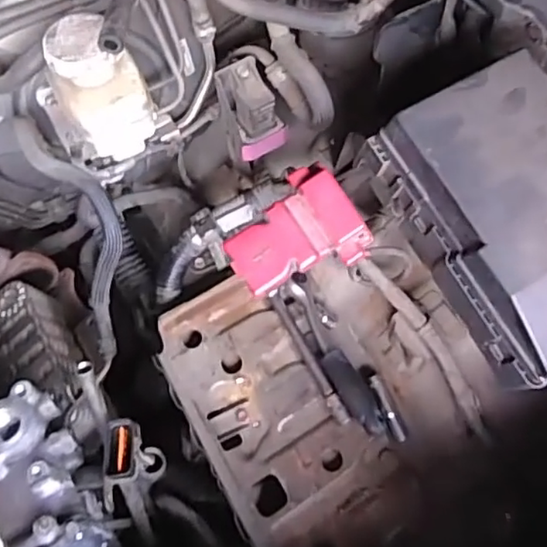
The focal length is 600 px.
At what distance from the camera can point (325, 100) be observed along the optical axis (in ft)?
1.842

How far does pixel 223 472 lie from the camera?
59.4 cm

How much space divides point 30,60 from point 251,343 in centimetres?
33.7

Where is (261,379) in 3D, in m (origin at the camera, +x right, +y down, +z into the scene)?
(-0.009, 0.100, 0.623)

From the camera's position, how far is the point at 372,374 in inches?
24.30

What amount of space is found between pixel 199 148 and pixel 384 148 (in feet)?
1.142

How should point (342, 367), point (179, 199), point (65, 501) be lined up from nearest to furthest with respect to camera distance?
point (65, 501) → point (342, 367) → point (179, 199)

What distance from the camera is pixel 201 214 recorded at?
2.068 feet

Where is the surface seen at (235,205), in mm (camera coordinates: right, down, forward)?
(-37, -74, 629)

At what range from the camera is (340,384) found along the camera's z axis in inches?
23.48

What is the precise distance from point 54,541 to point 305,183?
1.064 feet

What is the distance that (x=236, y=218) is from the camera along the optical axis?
64.1cm

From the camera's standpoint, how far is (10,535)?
0.507m

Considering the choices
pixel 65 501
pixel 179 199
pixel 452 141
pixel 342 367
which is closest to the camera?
pixel 452 141

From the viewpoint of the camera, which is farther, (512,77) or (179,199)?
(179,199)

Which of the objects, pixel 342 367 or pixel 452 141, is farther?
pixel 342 367

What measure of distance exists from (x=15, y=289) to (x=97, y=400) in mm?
256

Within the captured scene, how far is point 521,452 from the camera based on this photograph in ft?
1.786

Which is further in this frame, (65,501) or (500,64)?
(65,501)

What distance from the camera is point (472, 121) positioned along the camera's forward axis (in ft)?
1.414

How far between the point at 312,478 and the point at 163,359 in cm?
18.4

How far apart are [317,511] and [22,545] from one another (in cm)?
23.8

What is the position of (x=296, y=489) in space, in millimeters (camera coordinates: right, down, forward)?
(24, 191, 587)
